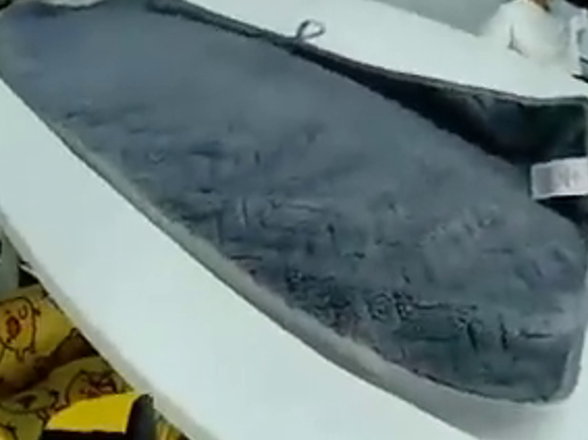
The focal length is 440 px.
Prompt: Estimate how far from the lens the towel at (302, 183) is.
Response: 0.282 meters or so.

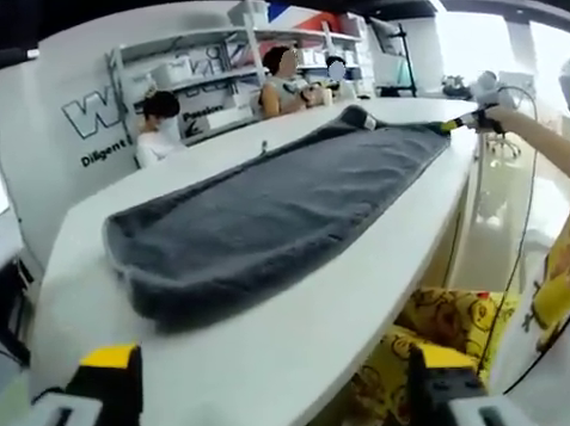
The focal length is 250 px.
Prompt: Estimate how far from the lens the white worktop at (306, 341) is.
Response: 0.151 meters or so.

